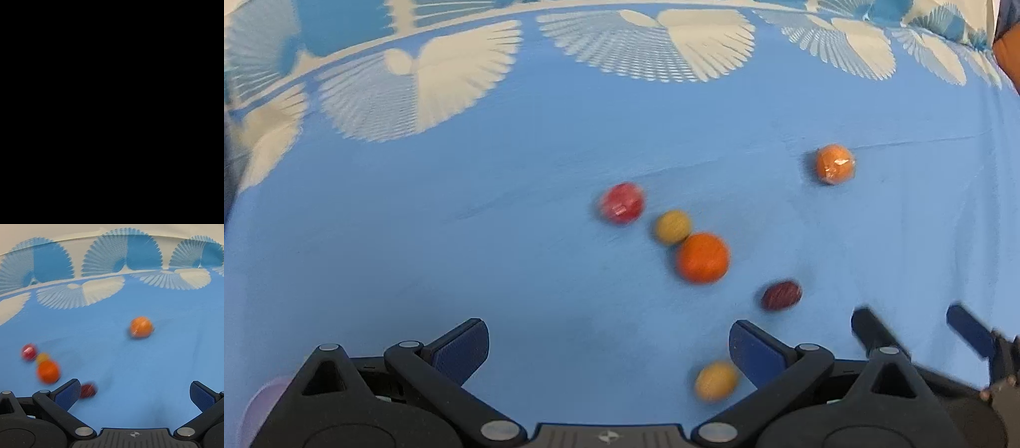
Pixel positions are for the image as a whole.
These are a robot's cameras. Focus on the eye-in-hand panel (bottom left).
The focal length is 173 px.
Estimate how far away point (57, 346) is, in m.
0.298
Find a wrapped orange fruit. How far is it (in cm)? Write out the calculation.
Pixel: (141, 327)
Edges: (129, 329), (152, 325)
Size in pixels = sqrt((152 - 129)^2 + (329 - 325)^2) = 23 px
Real size: about 4.2 cm
Distance = focal length * real size / size in pixels = 173 * 4.2 / 23 = 31.6 cm
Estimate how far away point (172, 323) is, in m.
0.340
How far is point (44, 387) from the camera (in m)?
0.233
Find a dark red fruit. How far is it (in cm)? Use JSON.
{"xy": [88, 390], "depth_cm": 21.6}
